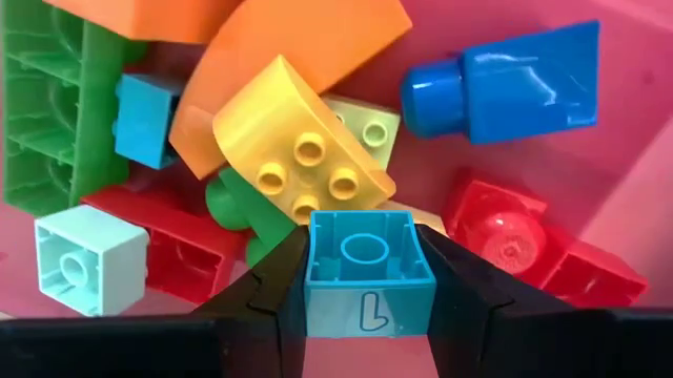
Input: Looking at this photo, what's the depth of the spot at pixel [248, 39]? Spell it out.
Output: One hundred twelve millimetres.
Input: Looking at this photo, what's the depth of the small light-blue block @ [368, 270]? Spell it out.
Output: Ninety-one millimetres.
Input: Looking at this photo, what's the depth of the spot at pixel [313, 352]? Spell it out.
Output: One hundred ninety-nine millimetres.
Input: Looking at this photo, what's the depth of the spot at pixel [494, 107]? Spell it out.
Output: One hundred nine millimetres.
